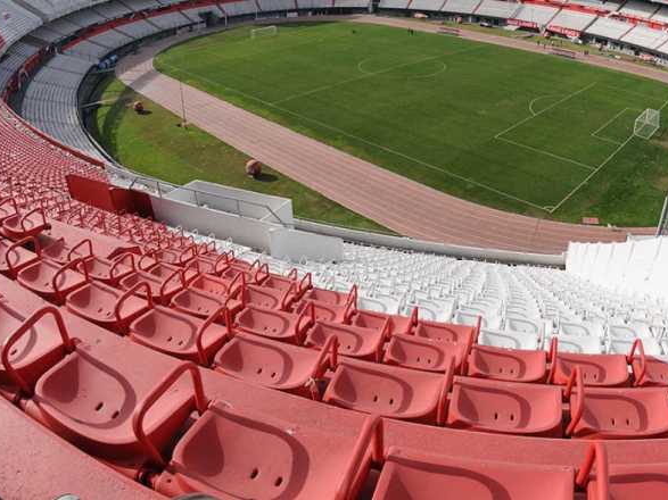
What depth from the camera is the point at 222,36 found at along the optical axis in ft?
175

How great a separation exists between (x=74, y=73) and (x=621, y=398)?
45.6 meters

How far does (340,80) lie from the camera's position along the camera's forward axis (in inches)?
1644

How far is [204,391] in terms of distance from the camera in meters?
3.84

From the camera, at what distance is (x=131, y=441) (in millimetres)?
3255

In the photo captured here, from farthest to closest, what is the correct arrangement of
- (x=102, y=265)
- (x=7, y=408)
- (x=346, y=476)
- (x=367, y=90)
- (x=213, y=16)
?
(x=213, y=16), (x=367, y=90), (x=102, y=265), (x=7, y=408), (x=346, y=476)

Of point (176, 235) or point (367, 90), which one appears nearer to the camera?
point (176, 235)

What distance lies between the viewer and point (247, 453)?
3.11m

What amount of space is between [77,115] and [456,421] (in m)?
37.1

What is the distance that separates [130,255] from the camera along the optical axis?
7.57 metres

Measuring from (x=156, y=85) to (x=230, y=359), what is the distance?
40237mm

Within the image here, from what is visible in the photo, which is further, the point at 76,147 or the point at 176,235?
the point at 76,147

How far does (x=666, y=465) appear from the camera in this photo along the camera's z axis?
9.27ft

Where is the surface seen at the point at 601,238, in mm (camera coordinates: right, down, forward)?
(11864, -534, 23056)

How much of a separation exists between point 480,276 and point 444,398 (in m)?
10.7

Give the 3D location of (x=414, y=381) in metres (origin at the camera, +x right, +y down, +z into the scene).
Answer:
(0.64, 1.03, 4.28)

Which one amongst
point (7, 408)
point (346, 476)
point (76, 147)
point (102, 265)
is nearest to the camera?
point (346, 476)

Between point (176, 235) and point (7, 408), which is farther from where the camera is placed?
point (176, 235)

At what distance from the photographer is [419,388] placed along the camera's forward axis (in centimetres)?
421

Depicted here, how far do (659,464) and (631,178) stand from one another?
28.2 metres

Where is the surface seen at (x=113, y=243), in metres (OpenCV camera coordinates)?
(-3.25, -0.09, 8.77)

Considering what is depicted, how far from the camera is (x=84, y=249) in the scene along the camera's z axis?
8.47 m

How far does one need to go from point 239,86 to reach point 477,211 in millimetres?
23121
